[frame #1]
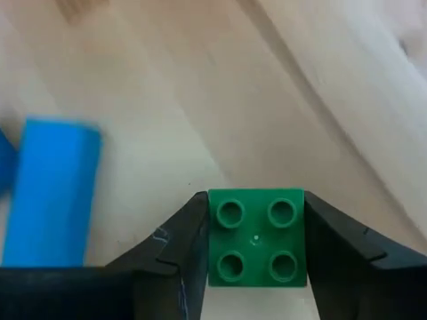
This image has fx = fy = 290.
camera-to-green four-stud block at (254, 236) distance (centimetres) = 9.1
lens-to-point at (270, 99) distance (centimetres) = 11.8
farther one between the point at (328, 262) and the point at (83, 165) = point at (83, 165)
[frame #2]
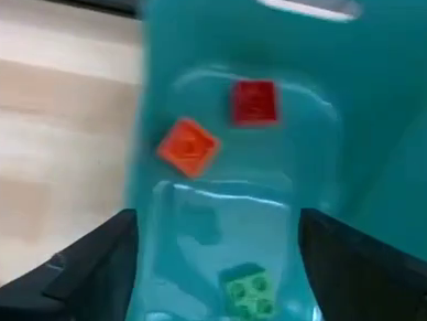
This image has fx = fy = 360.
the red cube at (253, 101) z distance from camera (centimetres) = 27.5
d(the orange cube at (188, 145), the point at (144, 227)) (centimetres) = 7.0
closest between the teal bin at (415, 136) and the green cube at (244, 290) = teal bin
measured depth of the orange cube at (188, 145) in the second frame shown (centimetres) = 26.7
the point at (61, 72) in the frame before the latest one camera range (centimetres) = 13.0
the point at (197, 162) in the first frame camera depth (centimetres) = 12.0
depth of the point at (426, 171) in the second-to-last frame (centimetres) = 10.9
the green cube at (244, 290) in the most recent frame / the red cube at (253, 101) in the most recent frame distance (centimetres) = 14.4
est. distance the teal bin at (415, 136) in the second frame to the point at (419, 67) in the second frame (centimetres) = 4.3
